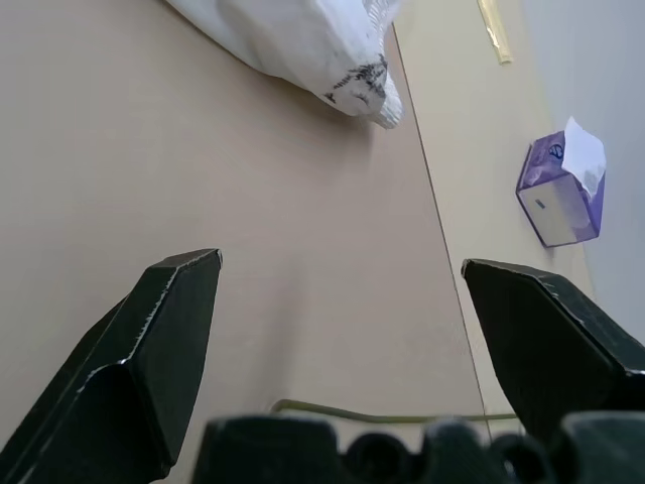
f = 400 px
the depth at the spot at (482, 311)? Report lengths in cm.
9.5

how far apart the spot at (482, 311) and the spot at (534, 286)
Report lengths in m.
0.024

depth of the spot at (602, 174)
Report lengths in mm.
466

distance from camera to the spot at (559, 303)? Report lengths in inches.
2.6

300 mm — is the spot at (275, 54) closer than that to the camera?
Yes

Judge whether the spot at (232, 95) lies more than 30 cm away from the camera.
No

